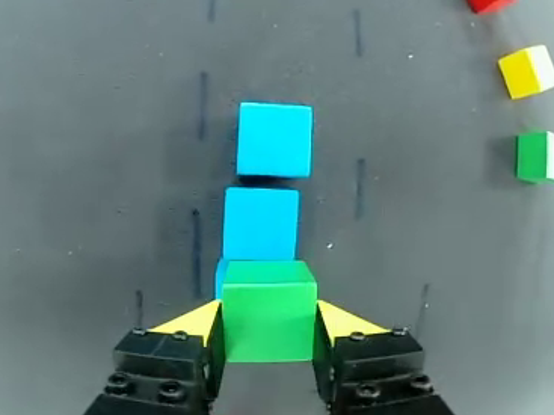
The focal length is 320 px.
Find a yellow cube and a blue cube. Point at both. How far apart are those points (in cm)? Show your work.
Yellow cube: pixel (527, 68), depth ~ 14.5 cm
Blue cube: pixel (275, 139), depth ~ 12.9 cm
Gap across the image ~ 17.5 cm
Depth gap = 14.5 - 12.9 = 1.6 cm
Distance = sqrt(gap across the image**2 + depth gap**2) = sqrt(17.5**2 + 1.6**2) = 17.6 cm
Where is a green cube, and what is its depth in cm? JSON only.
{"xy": [269, 295], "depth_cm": 9.7}
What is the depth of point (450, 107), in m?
0.17
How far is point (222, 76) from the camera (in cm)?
15.7
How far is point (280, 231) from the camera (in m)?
0.13
